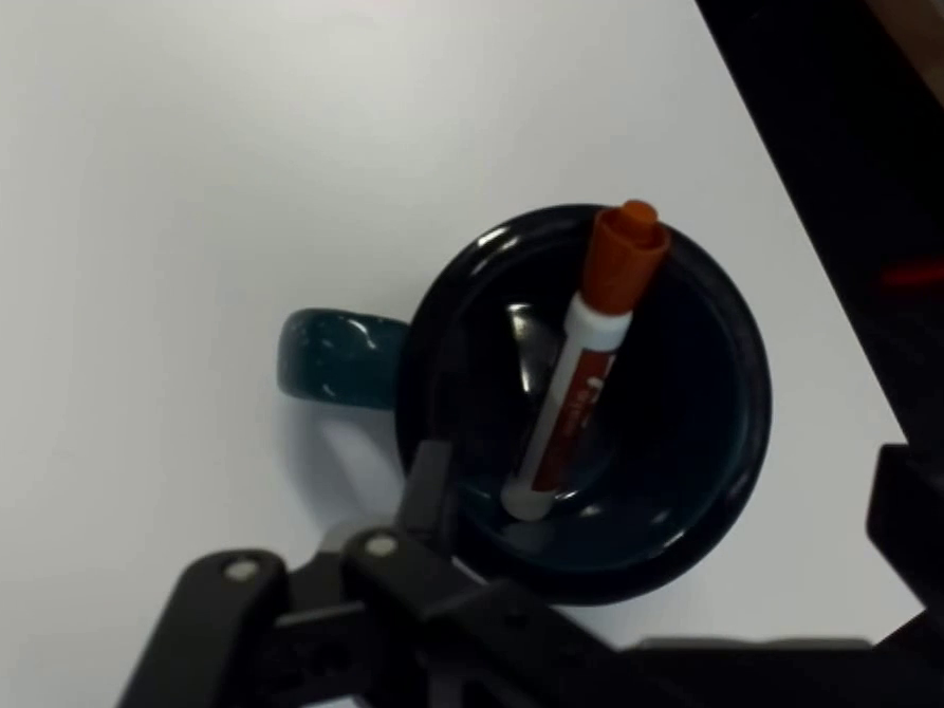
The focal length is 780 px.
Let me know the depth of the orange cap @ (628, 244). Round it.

approx. 19 centimetres

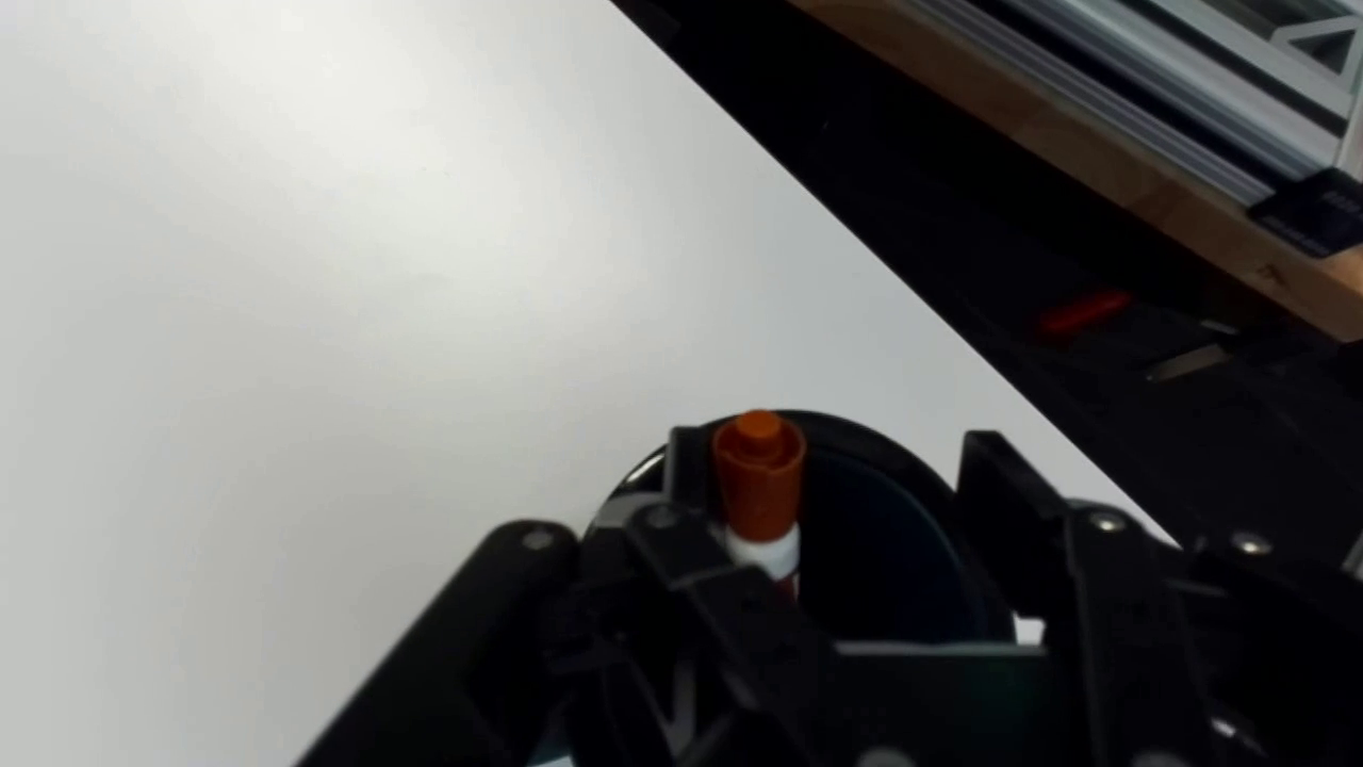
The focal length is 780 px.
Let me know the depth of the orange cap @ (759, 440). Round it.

approx. 16 centimetres

